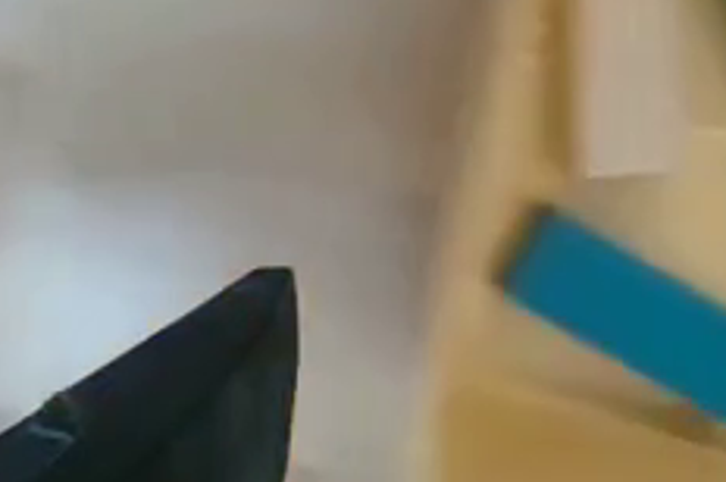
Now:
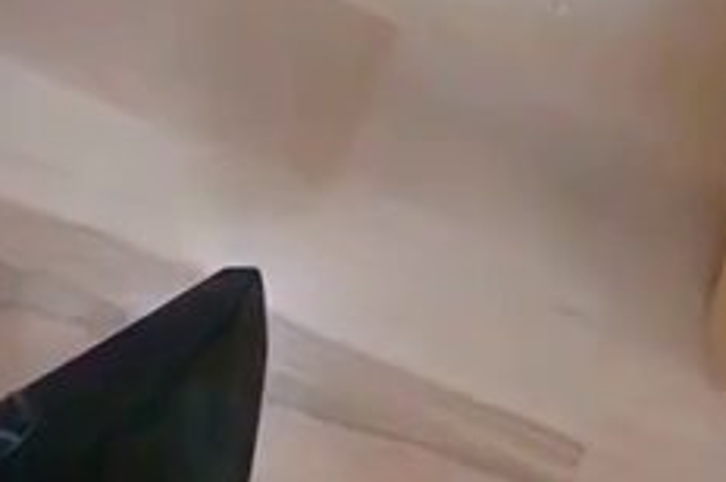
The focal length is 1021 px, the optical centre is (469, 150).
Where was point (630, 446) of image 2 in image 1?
[363, 464]
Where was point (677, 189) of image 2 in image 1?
[371, 197]
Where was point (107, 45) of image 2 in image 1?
out of view
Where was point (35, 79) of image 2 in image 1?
out of view
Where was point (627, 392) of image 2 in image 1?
[351, 412]
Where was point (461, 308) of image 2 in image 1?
hidden
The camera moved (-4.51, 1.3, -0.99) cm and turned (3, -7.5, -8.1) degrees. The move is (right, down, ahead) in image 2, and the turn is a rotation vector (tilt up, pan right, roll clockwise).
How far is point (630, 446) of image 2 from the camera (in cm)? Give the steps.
In image 1: (363, 464)
Lens distortion: small
Corrected for the turn = (363, 464) rotated by (-3, 7.5, 8.1) degrees = (449, 512)
Disparity in x = 449 - 630 = -181 px
Pixels from centre = 449 - 469 = -20 px
Depth = (focal length * move right - pixels from centre * move ahead) / disparity = (1021 * (-4.51) - (-20) * (-0.99)) / (-181) = (-4604.71 - 19.8) / (-181) = -4624.51 / (-181) = 25.5 cm
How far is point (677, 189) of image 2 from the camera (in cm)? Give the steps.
In image 1: (371, 197)
Lens distortion: small
Corrected for the turn = (371, 197) rotated by (-3, 7.5, 8.1) degrees = (495, 245)
Disparity in x = 495 - 677 = -182 px
Pixels from centre = 495 - 469 = 26 px
Depth = (focal length * move right - pixels from centre * move ahead) / disparity = (1021 * (-4.51) - 26 * (-0.99)) / (-182) = (-4604.71 - (-25.74)) / (-182) = -4578.97 / (-182) = 25.2 cm
